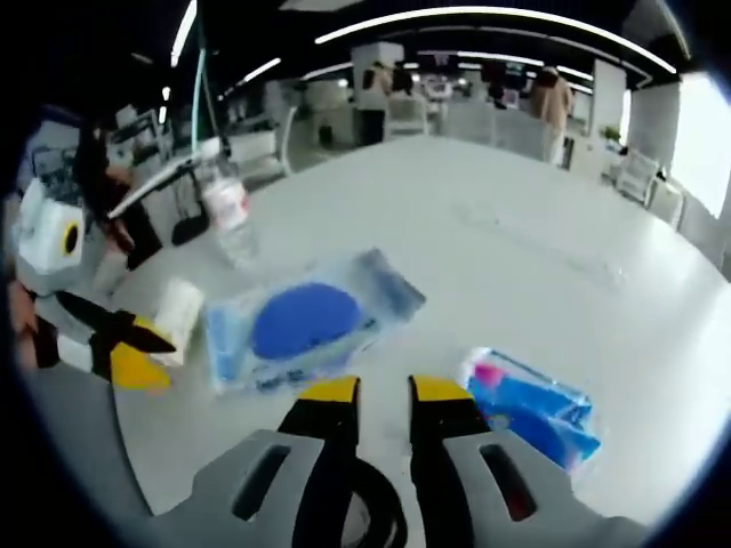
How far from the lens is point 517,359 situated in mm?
177

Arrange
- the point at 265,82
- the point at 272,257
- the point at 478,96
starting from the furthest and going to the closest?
the point at 265,82, the point at 478,96, the point at 272,257

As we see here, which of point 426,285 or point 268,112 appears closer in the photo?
point 426,285

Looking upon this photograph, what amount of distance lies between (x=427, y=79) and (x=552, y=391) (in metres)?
3.702

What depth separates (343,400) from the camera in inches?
3.18

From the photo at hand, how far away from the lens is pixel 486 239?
1.019 ft

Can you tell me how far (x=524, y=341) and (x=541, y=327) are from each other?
0.098 feet

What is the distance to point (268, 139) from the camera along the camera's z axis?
5.104ft

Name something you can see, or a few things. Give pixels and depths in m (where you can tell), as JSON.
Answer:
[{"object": "paper cup", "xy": [177, 308], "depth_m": 0.177}, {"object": "water bottle", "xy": [229, 206]}, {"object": "table", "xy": [514, 240], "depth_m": 0.306}, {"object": "coiled black cable", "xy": [383, 514]}]

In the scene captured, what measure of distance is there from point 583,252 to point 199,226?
26.96 inches

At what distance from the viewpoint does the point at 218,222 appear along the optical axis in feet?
0.818

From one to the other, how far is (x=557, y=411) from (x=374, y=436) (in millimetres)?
137

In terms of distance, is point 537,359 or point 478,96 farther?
point 478,96

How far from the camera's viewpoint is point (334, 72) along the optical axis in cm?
298.1

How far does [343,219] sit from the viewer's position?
374mm

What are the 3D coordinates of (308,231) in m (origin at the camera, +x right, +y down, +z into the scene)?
(-0.101, -0.057, 0.356)

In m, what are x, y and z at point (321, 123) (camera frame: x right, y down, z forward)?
(-0.915, -2.459, 3.529)

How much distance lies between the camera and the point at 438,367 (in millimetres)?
184
